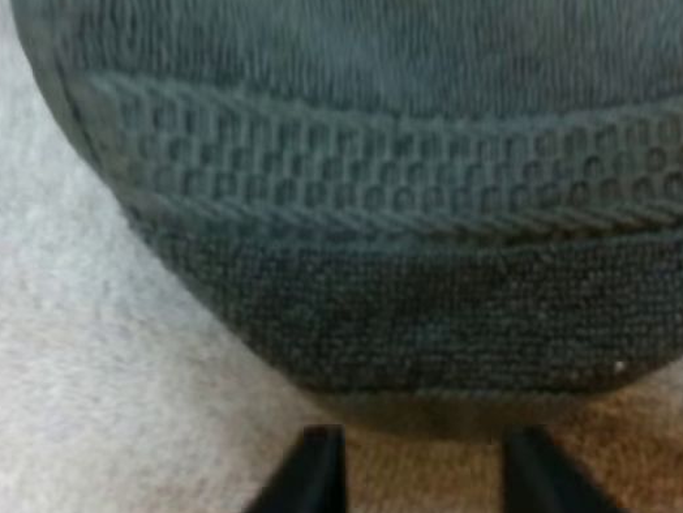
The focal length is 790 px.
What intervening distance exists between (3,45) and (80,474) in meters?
0.10

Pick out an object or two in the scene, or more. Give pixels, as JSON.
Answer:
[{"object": "spread towel", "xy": [379, 205]}]

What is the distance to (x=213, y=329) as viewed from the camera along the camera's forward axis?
188 mm

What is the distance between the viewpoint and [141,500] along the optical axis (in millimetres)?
188

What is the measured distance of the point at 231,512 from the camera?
18.5 cm

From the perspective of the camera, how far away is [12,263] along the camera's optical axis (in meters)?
0.20

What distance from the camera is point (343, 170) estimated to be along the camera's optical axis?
152mm

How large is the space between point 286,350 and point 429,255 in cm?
3.4

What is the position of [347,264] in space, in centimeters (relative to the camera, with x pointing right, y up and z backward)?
(0.1, -0.2, -15.4)

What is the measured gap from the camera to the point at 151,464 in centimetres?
18.8

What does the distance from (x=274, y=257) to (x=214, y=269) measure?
1.2 centimetres

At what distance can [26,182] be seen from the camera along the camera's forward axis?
0.640 ft

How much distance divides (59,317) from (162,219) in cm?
6.2

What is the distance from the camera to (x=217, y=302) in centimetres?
15.2

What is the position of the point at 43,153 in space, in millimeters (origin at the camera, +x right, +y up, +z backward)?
(-71, 25, -195)
